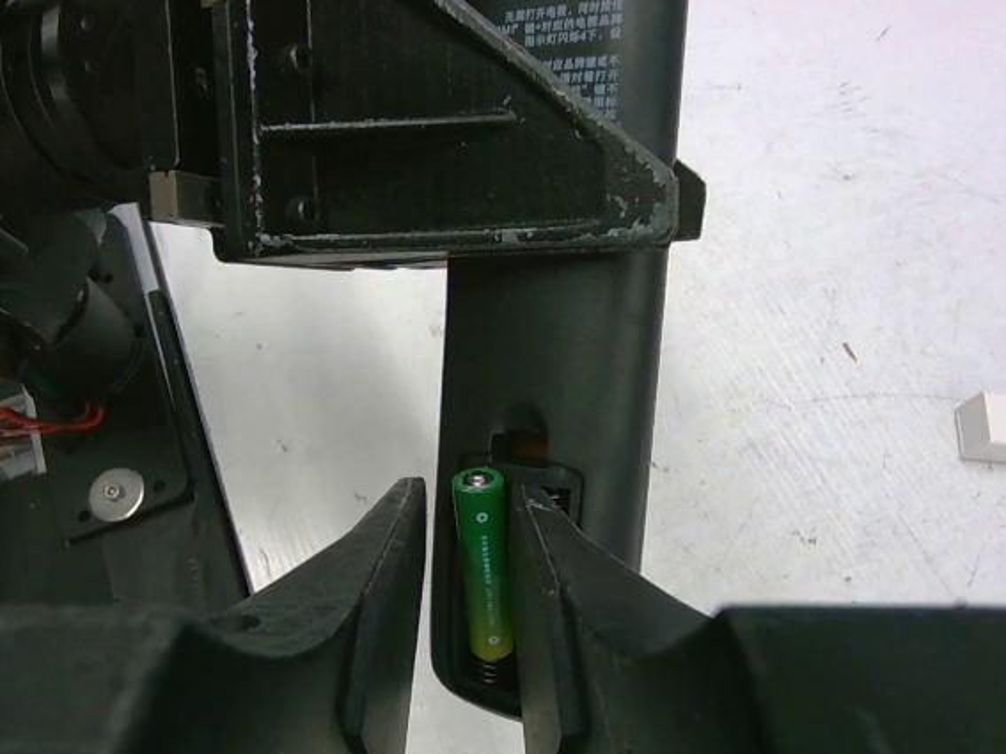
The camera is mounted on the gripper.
1. Actual length of the green battery near (x=479, y=486), please.
4.1 cm.
